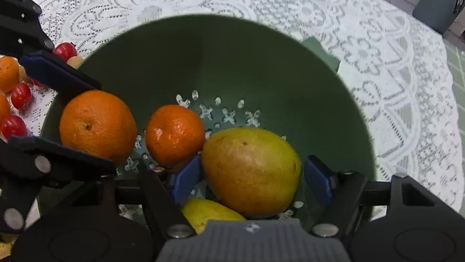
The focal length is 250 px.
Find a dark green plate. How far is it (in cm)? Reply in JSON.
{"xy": [235, 71], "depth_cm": 20.1}
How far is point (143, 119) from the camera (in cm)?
19.4
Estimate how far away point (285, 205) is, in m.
0.132
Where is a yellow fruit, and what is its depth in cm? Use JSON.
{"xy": [252, 169], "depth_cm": 12.6}
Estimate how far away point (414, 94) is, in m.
0.277
